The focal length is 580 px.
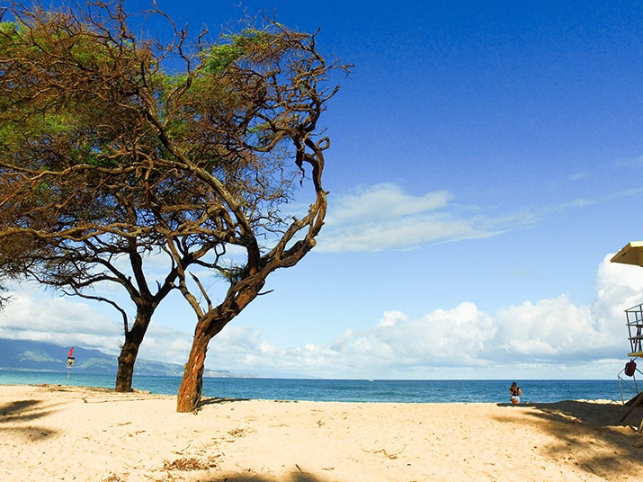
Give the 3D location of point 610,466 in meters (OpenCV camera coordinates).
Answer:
(5.79, 4.54, 12.07)

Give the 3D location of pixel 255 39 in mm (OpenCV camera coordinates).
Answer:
(-1786, -5456, 15481)

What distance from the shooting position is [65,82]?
1376 centimetres

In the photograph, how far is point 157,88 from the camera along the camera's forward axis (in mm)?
19036

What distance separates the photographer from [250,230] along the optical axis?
611 inches

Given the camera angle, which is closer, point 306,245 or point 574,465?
point 574,465

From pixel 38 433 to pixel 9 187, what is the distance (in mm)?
6463

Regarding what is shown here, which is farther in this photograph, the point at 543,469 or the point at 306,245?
the point at 306,245

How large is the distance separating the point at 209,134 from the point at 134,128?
2.11m

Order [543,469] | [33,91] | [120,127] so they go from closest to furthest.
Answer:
[543,469]
[33,91]
[120,127]

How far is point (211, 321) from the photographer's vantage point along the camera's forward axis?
15.2 meters

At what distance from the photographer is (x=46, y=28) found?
13.4 metres

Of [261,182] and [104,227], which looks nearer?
[104,227]

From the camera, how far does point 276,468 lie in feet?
34.7

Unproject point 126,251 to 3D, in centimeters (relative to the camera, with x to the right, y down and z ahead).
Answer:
(-740, 39, 2138)

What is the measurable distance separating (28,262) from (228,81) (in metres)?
11.1

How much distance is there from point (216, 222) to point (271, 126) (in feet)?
11.0

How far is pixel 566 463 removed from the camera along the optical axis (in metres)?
12.0

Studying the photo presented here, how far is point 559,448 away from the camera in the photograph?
12.9 m

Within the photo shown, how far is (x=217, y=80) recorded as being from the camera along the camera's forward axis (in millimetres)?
16134

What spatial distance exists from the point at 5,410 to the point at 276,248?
8.47m

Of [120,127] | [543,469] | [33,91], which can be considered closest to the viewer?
[543,469]

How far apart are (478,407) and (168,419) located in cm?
914
